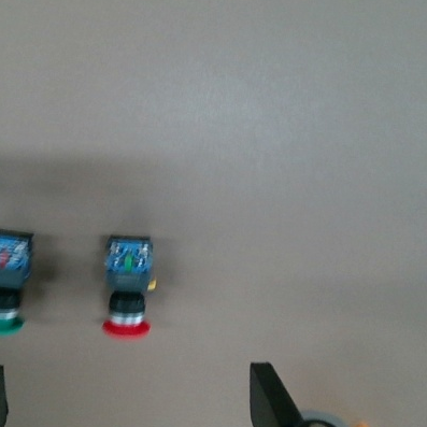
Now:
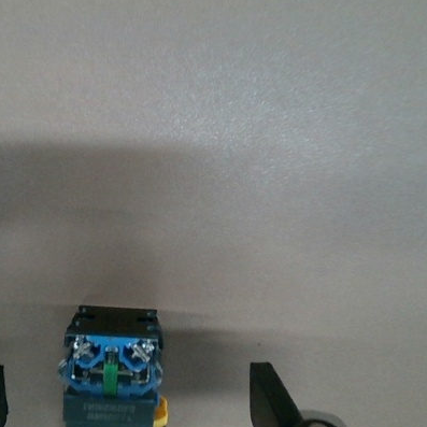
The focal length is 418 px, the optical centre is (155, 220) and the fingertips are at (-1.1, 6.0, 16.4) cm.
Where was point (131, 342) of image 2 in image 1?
[138, 246]
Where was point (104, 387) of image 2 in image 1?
[125, 268]
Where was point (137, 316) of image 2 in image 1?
[140, 238]
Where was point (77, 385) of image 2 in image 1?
[113, 267]
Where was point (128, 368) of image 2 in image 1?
[136, 258]
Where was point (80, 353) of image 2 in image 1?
[113, 252]
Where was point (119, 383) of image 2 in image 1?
[132, 266]
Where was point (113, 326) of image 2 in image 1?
[129, 239]
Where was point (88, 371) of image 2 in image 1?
[118, 260]
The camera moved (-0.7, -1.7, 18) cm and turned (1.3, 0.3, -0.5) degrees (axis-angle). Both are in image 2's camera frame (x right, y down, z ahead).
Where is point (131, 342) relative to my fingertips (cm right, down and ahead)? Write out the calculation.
Match in image 1: (138, 246)
Lens distortion: small
Without the rotation = (138, 246) rotated by (-1.3, -0.3, 0.5) degrees = (136, 255)
Parallax in y = 255 - 342 = -87 px
Pixels from centre = 255 - 220 = 35 px
Depth = (focal length * move down - pixels from centre * move ahead) / parallax = (418 * (-1.7) - 35 * 18) / (-87) = (-710.6 - 630) / (-87) = -1340.6 / (-87) = 15.4 cm
Right of the camera = (x - centre x) * depth / focal length = (131 - 155) * 15.4 / 418 = -0.9 cm
Down from the camera = (y - centre y) * depth / focal length = (342 - 220) * 15.4 / 418 = 4.5 cm
Offset = (right, down, depth) - fingertips = (-0.9, 4.5, 15.4) - (-1.1, 6.0, 16.4) = (0.2, -1.5, -1.0) cm
Between the fingers? maybe
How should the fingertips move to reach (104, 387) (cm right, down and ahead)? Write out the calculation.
Match in image 1: (125, 268)
Lens distortion: small
Without the rotation = (125, 268) rotated by (-1.3, -0.3, 0.5) degrees = (122, 277)
Parallax in y = 277 - 387 = -110 px
Pixels from centre = 277 - 220 = 57 px
Depth = (focal length * move down - pixels from centre * move ahead) / parallax = (418 * (-1.7) - 57 * 18) / (-110) = (-710.6 - 1026) / (-110) = -1736.6 / (-110) = 15.8 cm
Right of the camera = (x - centre x) * depth / focal length = (104 - 155) * 15.8 / 418 = -1.9 cm
Down from the camera = (y - centre y) * depth / focal length = (387 - 220) * 15.8 / 418 = 6.3 cm
Offset = (right, down, depth) - fingertips = (-1.9, 6.3, 15.8) - (-1.1, 6.0, 16.4) = (-0.8, 0.3, -0.6) cm
Between the fingers? yes
